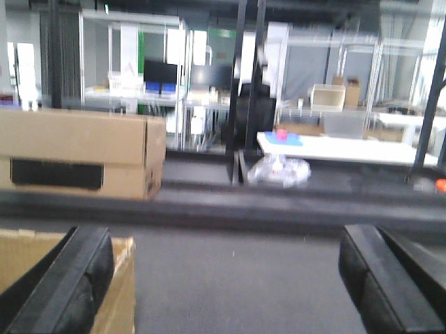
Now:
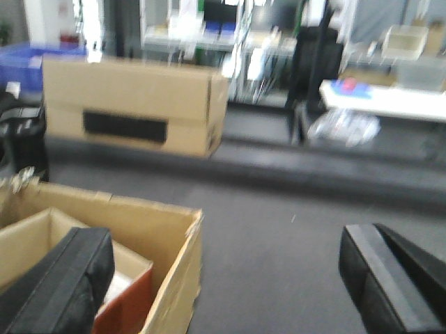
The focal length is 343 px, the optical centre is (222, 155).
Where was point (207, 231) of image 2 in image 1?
[145, 273]
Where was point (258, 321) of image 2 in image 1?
out of view
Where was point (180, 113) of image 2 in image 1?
[116, 157]
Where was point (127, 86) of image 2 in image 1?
[61, 132]
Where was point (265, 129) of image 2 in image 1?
[206, 176]
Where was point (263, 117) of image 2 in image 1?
[204, 164]
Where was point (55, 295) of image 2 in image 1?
on the gripper
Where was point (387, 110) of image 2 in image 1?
[318, 155]
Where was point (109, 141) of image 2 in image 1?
[39, 190]
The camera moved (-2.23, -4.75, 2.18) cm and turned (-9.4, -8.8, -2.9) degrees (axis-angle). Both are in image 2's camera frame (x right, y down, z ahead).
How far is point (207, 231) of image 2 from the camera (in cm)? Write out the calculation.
Same point in image 1: (145, 273)
Lens distortion: small
With the camera's turn undone = (145, 273) rotated by (9.4, 8.8, 2.9) degrees = (197, 208)
Parallax in y = 208 - 231 = -23 px
Pixels from centre = 208 - 155 = 53 px
Depth = (focal length · move down - pixels from centre · move ahead) / parallax = (343 · (-4.75) - 53 · 2.18) / (-23) = (-1629.25 - 115.54) / (-23) = -1744.79 / (-23) = 75.9 cm
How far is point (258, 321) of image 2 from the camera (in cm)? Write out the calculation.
Same point in image 1: out of view, so can't triangulate
Depth ≈ 56.2 cm
